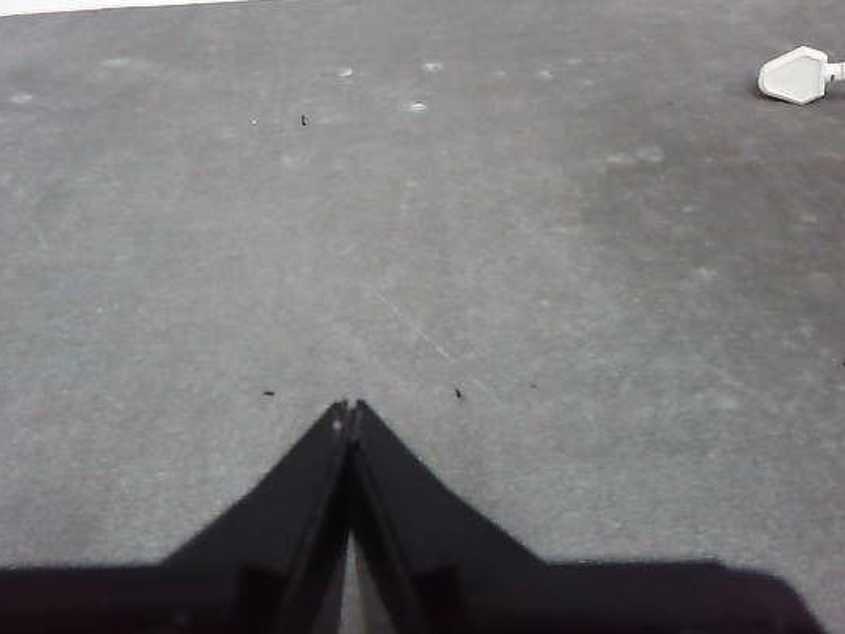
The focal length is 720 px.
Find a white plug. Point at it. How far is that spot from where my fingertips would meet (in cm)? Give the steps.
Where the fingertips would meet: pixel (348, 424), depth ~ 13.3 cm
White plug: pixel (798, 72), depth ~ 43.8 cm
Ahead = object depth - fingertip depth = 43.8 - 13.3 = 30.5 cm
Right of the fingertips ~ 27.2 cm
Down from the fingertips ~ -15.2 cm
Total distance = sqrt(ahead**2 + right**2 + down**2) = sqrt(30.5**2 + 27.2**2 + (-15.2)**2) = 43.6 cm
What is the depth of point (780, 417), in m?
0.249
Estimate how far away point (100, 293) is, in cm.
33.1
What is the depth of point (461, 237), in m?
0.349
